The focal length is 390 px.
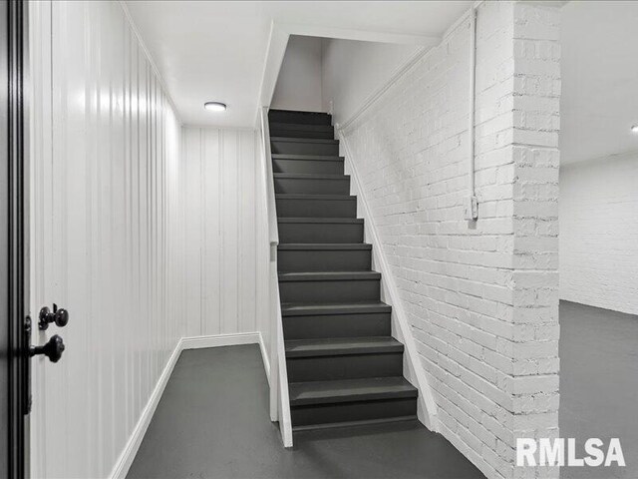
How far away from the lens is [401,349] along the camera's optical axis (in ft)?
8.79

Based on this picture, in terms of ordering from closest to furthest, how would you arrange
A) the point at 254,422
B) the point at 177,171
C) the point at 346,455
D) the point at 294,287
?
the point at 346,455 < the point at 254,422 < the point at 294,287 < the point at 177,171

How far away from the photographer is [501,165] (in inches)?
70.1

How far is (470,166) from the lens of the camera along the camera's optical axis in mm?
1974

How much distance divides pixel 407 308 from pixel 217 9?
2186mm

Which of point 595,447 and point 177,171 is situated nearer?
point 595,447

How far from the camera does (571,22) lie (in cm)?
235

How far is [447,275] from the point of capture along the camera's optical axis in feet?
7.36

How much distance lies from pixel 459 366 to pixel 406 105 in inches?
69.5

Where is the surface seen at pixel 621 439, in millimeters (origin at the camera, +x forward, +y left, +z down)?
(2215, -1730, 1143)

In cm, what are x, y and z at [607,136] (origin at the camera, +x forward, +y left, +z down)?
(517, -385, -138)

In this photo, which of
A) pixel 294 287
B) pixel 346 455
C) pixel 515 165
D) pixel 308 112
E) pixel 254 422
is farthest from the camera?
pixel 308 112

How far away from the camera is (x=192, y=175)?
4.27 m

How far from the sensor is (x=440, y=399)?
2.35 m

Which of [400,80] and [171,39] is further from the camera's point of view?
[400,80]

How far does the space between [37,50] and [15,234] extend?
566mm

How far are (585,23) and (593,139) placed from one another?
12.2 ft

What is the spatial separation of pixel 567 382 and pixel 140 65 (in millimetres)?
3873

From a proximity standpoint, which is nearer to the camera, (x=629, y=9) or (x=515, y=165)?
(x=515, y=165)

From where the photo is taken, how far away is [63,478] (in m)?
1.27

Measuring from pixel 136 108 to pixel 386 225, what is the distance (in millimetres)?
1941

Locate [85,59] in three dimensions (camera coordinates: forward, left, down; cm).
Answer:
(148, 90, -69)

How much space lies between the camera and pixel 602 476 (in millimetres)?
1889
